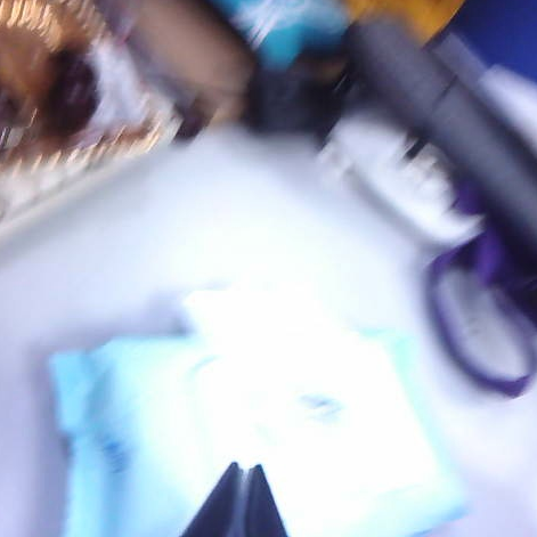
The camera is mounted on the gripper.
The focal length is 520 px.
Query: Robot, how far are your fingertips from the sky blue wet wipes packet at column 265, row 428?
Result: 15 centimetres
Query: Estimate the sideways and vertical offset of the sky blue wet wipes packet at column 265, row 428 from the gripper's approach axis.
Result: left by 1 centimetre, then down by 10 centimetres
